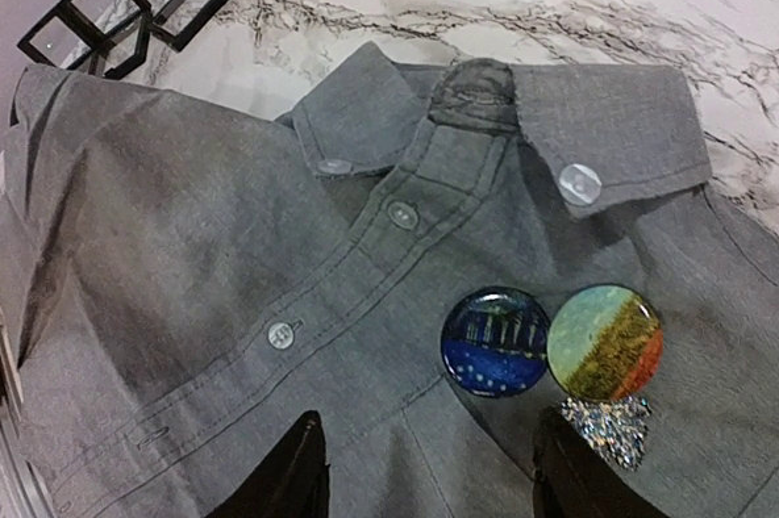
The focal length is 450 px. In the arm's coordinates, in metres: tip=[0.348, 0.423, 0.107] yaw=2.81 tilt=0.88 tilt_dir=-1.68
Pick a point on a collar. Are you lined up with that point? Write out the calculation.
Collar: at (615, 126)
Going straight down, the gripper lands at: (478, 413)
Offset right in the image ≈ 0.058 m
Offset up in the image ≈ 0.084 m
Image right, in the arm's axes = (cos(yaw), sin(yaw)) = (cos(2.81), sin(2.81)) = (-0.946, 0.326)
Image up, in the arm's axes = (-sin(yaw), cos(yaw)) = (-0.326, -0.946)
Move = offset right * image right + offset up * image up = 0.058 * (-0.946, 0.326) + 0.084 * (-0.326, -0.946) = (-0.082, -0.061) m
Goal = tip + move = (0.348, 0.423) + (-0.082, -0.061) = (0.266, 0.362) m
Distance to move = sqrt((-0.082)^2 + (-0.061)^2) = 0.102 m
Lined up (within 0.02 m)? 0.102 >= 0.02, so no
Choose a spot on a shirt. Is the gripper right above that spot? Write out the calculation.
Shirt: at (220, 274)
Going straight down, the gripper lands at: (478, 413)
Offset right in the image ≈ -0.108 m
Offset up in the image ≈ 0.058 m
Image right, in the arm's axes = (cos(yaw), sin(yaw)) = (cos(2.81), sin(2.81)) = (-0.946, 0.326)
Image up, in the arm's axes = (-sin(yaw), cos(yaw)) = (-0.326, -0.946)
Move = offset right * image right + offset up * image up = -0.108 * (-0.946, 0.326) + 0.058 * (-0.326, -0.946) = (0.083, -0.090) m
Goal = tip + move = (0.348, 0.423) + (0.083, -0.090) = (0.431, 0.333) m
Distance to move = sqrt(0.083^2 + (-0.090)^2) = 0.122 m
Lined up (within 0.02 m)? 0.122 >= 0.02, so no
